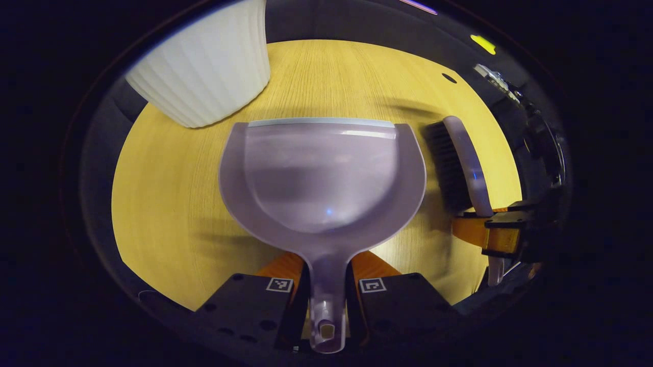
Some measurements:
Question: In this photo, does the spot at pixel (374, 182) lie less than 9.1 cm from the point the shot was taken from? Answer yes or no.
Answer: No

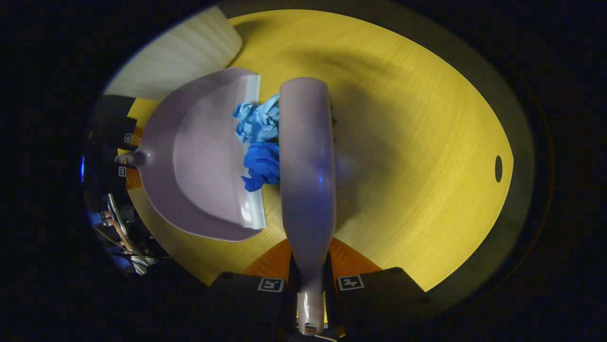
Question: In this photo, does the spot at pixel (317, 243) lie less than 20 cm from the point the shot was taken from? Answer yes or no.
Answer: Yes

